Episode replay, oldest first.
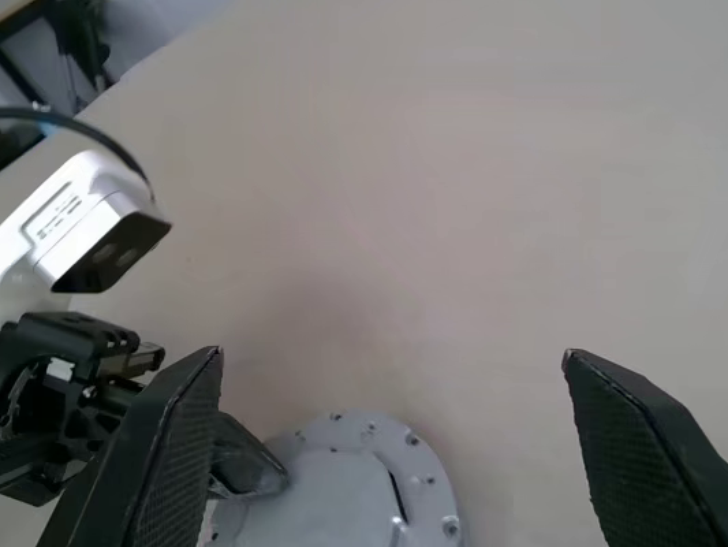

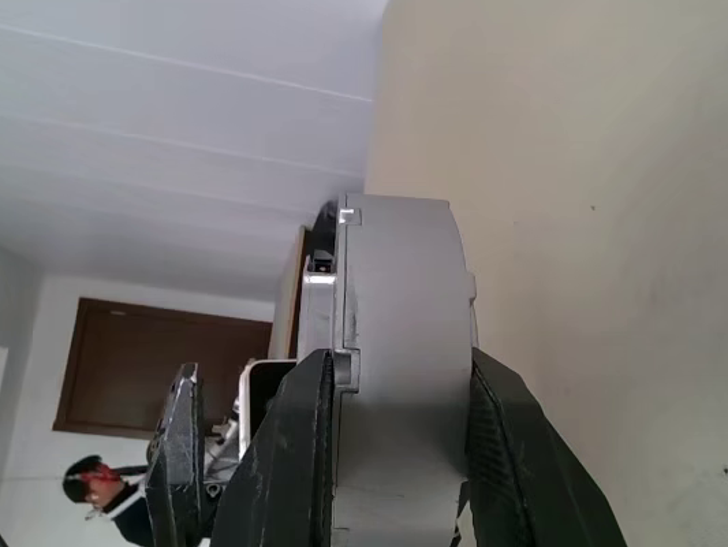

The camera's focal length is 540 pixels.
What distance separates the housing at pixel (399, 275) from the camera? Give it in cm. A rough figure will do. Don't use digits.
nine centimetres
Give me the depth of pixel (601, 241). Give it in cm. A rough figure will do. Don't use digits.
twenty-two centimetres
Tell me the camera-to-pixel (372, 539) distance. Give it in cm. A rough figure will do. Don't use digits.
ten centimetres
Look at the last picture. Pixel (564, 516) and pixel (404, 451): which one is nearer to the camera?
pixel (564, 516)
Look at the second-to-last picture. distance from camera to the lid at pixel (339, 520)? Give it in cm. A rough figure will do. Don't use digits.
seventeen centimetres
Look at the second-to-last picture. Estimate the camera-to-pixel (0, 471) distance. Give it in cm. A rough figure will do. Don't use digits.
fifteen centimetres
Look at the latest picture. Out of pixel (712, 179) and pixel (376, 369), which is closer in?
pixel (376, 369)
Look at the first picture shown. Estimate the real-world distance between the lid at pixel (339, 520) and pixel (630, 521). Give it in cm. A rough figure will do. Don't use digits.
eleven centimetres
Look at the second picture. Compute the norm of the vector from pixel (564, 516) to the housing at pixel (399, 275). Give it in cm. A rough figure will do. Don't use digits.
four centimetres
